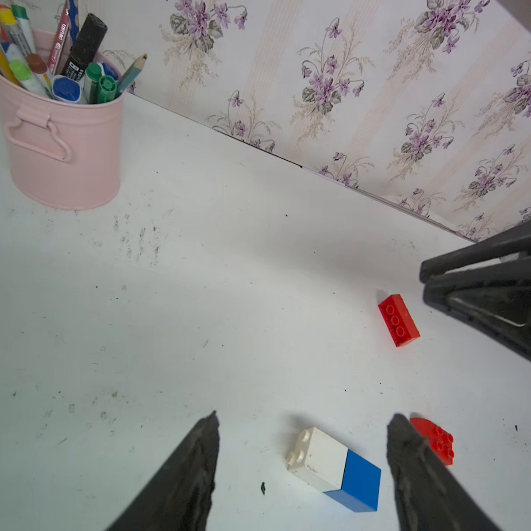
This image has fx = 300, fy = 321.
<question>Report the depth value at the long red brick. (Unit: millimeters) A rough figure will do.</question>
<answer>427 millimeters.</answer>
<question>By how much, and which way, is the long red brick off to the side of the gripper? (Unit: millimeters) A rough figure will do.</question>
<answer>From here, 136 millimeters right.</answer>
